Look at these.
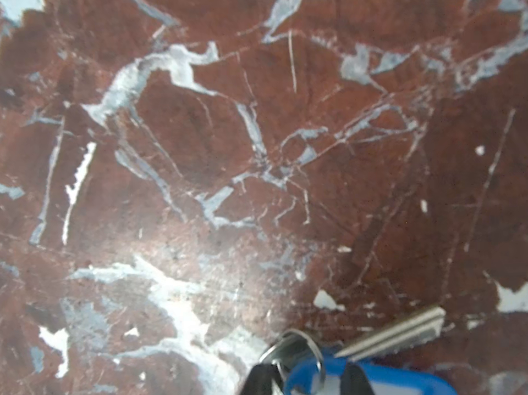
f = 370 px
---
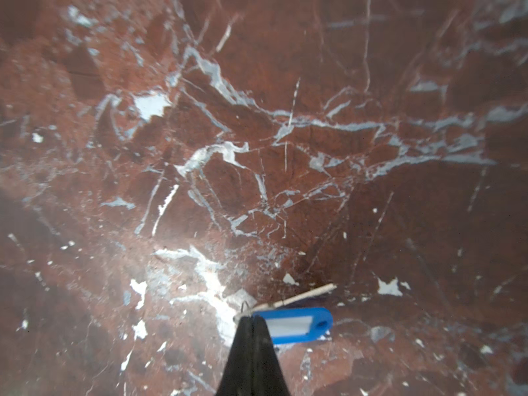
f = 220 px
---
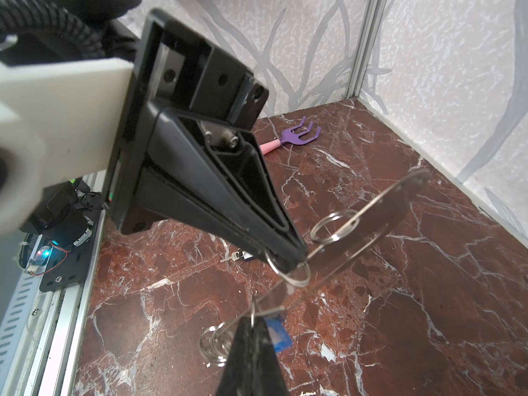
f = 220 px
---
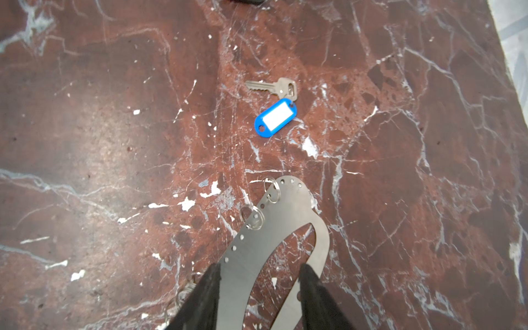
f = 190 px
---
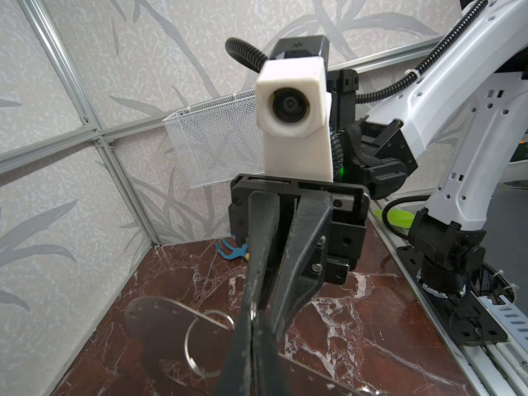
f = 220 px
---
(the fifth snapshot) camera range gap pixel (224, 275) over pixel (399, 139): 337 millimeters
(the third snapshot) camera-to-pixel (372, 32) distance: 622 millimeters
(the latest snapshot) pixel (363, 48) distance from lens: 548 millimeters
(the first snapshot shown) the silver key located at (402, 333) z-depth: 100 millimeters
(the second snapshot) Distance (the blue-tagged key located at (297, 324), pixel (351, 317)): 29 millimeters
